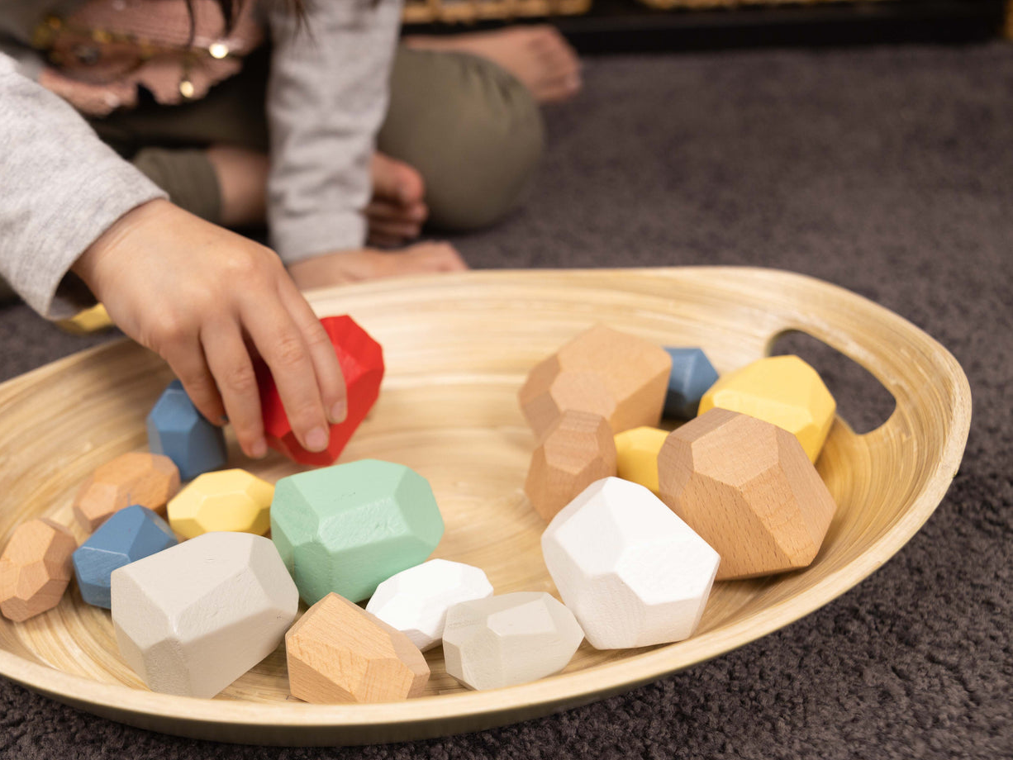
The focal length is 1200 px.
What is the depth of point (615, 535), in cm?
42.6
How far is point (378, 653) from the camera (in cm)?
40.2
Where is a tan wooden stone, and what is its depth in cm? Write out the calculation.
Location: (745, 492)
Edges: (676, 429), (815, 555)
Size in the image = sqrt((815 - 676)^2 + (555 - 429)^2) = 188 px
True size: about 6.9 cm
Depth = focal length * true size / size in the image = 1200 * 6.9 / 188 = 44.0 cm
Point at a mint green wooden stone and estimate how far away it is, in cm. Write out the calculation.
Location: (354, 525)
Edges: (274, 543), (439, 508)
Size in the image = sqrt((439 - 274)^2 + (543 - 508)^2) = 169 px
True size: about 6.3 cm
Depth = focal length * true size / size in the image = 1200 * 6.3 / 169 = 44.7 cm
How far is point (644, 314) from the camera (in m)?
0.58
